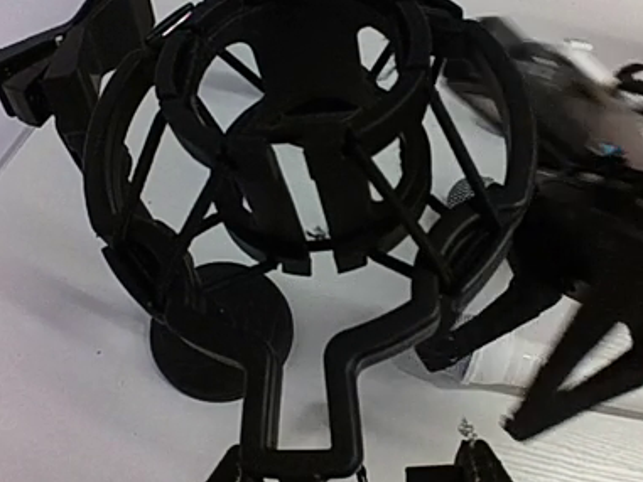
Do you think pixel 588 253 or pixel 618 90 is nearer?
pixel 618 90

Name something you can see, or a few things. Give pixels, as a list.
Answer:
- shock mount [299, 152]

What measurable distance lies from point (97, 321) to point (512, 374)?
1.053 ft

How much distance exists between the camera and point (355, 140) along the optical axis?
0.09 m

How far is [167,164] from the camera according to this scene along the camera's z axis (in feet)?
1.70

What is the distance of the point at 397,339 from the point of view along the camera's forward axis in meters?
0.09

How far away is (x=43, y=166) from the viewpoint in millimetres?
534

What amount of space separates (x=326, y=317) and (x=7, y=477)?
288 mm

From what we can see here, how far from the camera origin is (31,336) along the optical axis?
0.44 metres

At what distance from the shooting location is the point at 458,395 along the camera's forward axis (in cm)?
39.2

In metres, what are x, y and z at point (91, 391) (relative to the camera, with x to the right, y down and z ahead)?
(-0.179, 0.120, 0.418)

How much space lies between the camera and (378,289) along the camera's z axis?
17.27 inches

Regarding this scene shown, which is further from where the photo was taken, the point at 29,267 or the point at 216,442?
the point at 29,267

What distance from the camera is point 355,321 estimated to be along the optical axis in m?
0.43

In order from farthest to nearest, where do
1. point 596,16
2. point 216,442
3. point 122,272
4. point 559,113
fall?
point 596,16 → point 216,442 → point 559,113 → point 122,272

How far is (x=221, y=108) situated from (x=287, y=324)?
9.25 inches

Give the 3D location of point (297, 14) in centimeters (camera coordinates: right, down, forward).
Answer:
(-0.6, -4.9, 11.8)

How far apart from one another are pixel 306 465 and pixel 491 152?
0.42 m
